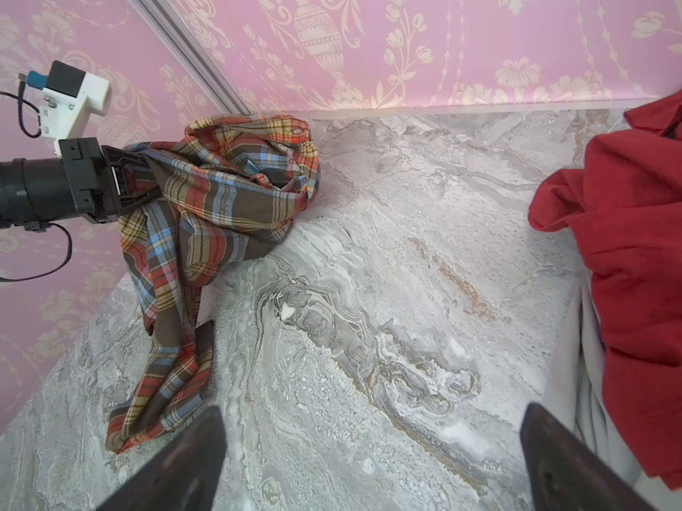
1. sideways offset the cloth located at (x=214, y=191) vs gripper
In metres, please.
Left by 0.161 m
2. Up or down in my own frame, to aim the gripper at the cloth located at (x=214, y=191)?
Down
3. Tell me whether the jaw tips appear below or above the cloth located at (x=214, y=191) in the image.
Below
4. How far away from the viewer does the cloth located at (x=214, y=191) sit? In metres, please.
0.345 m
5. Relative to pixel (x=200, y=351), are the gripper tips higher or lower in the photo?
Lower
